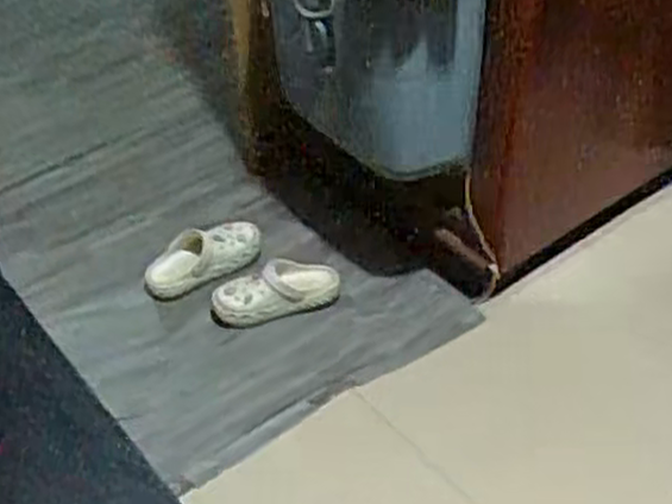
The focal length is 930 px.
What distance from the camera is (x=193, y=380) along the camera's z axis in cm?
176.0

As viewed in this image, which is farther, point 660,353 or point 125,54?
point 125,54

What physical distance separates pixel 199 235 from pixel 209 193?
0.175 metres

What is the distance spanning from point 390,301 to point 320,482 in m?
0.393

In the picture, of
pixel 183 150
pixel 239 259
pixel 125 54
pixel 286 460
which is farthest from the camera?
pixel 125 54

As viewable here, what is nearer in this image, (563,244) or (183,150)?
(563,244)

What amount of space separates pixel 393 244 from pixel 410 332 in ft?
0.740

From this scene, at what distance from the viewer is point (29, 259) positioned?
6.601 feet

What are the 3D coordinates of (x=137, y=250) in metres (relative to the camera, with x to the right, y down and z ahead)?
(-0.449, -0.005, 2.077)

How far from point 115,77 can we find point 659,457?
1.665 m

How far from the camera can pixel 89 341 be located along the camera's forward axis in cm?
184.3

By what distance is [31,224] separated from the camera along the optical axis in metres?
2.008

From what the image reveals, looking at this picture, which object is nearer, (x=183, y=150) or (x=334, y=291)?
(x=334, y=291)

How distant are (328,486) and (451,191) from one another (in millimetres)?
638

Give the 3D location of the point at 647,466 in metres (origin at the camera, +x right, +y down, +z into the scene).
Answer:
(0.675, 0.467, 2.043)

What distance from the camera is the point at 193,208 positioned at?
6.971 feet

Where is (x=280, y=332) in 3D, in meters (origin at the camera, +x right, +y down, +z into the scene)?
(-0.110, 0.158, 1.823)

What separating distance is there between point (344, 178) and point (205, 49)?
2.231 feet

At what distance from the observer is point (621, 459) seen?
202.4cm

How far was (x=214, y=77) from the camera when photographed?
219.2 centimetres

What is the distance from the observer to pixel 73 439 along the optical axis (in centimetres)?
61.3

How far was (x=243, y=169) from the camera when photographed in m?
2.129

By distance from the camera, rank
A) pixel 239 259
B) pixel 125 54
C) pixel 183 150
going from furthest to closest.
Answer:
pixel 125 54 > pixel 183 150 > pixel 239 259
